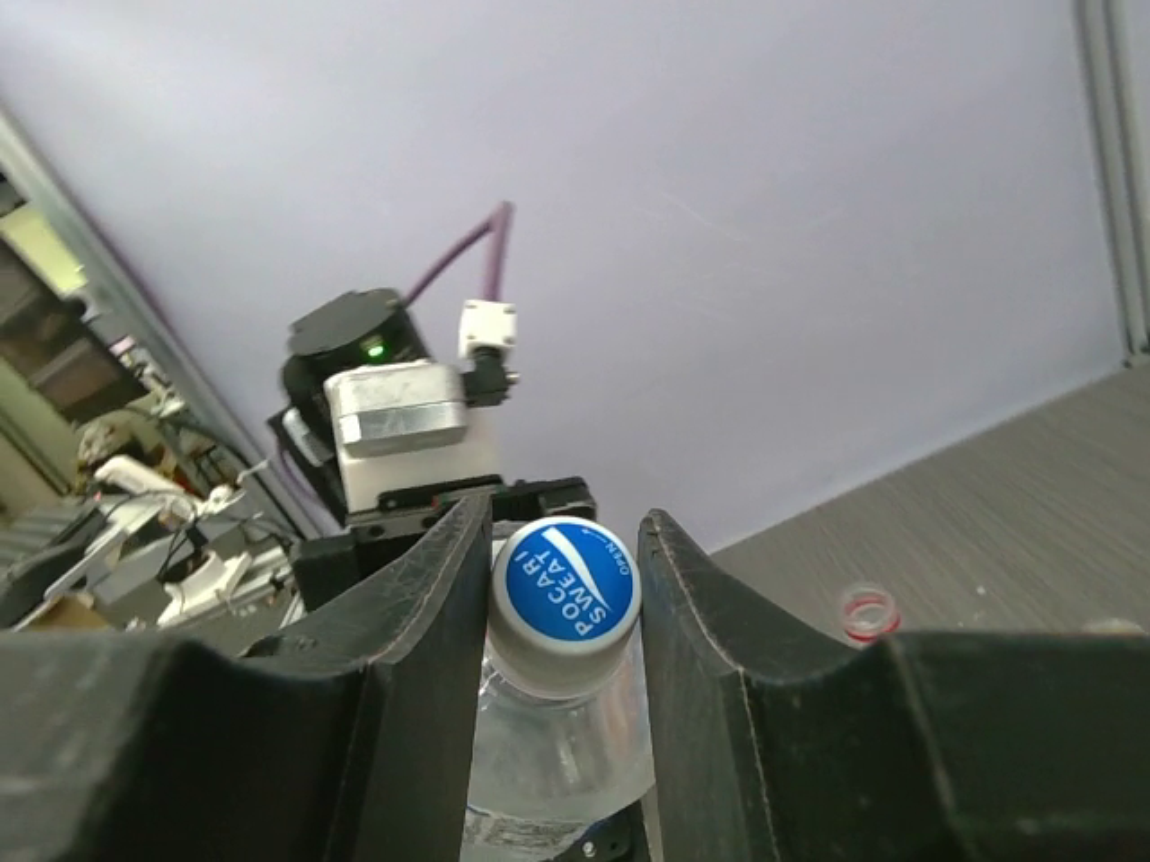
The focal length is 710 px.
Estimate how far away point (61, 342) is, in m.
0.646
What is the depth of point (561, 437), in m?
0.853
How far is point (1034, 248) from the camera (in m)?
0.800
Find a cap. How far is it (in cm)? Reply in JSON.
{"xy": [565, 579], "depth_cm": 13.2}
